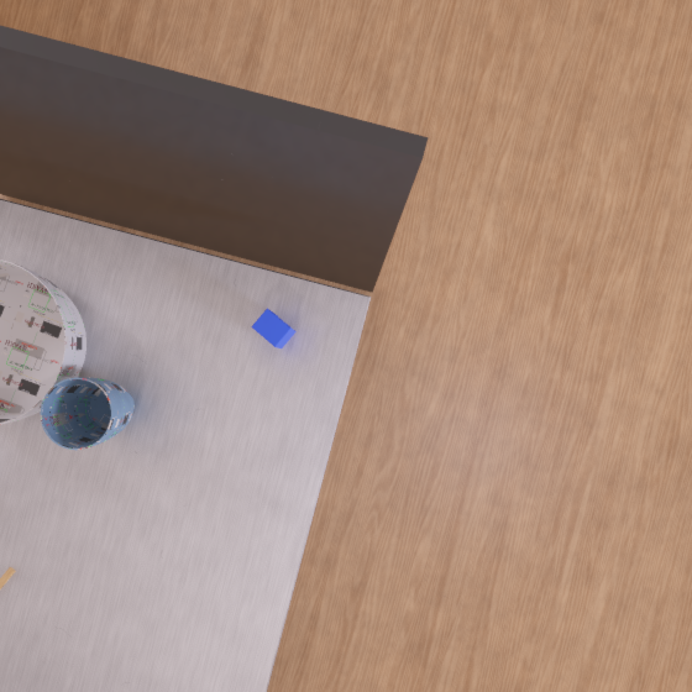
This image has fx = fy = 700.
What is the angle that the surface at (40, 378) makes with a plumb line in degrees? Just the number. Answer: 90
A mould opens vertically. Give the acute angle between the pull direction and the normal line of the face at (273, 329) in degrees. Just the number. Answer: 0
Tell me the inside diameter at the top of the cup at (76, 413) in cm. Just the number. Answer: 8.5
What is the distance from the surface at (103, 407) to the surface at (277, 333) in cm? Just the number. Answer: 28.8
